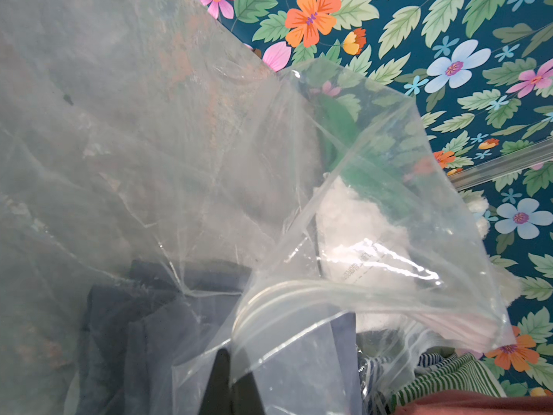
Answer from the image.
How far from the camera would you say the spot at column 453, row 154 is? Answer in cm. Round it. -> 69 centimeters
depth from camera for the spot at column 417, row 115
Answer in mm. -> 492 millimeters
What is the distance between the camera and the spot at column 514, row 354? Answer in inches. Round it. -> 25 inches
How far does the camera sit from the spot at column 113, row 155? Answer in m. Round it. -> 0.17 meters
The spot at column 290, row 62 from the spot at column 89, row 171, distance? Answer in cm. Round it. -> 37 centimeters
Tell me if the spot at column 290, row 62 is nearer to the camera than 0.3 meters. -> no
